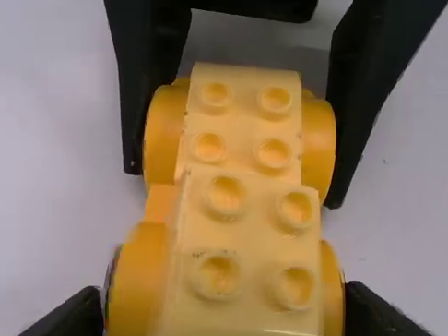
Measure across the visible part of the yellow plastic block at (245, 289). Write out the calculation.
Real span ~ 3.2 cm
Edge pixels: (166, 276), (322, 303)
Apparent span = sqrt((322 - 166)**2 + (303 - 276)**2) = 158 px
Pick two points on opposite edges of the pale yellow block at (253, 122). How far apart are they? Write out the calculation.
Real span ~ 3.1 cm
Edge pixels: (185, 121), (302, 124)
Apparent span = sqrt((302 - 185)**2 + (124 - 121)**2) = 117 px
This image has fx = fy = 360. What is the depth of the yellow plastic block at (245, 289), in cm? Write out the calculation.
Distance from the camera = focal length * real span / apparent span = 360 * 3.2 / 158 = 7.3 cm
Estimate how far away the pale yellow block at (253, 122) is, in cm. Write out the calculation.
Distance from the camera = focal length * real span / apparent span = 360 * 3.1 / 117 = 9.5 cm
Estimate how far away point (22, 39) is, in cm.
16.4
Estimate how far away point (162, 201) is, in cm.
10.4
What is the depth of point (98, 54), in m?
0.161
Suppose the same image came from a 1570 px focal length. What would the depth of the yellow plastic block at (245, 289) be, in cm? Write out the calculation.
Distance from the camera = focal length * real span / apparent span = 1570 * 3.2 / 158 = 31.8 cm
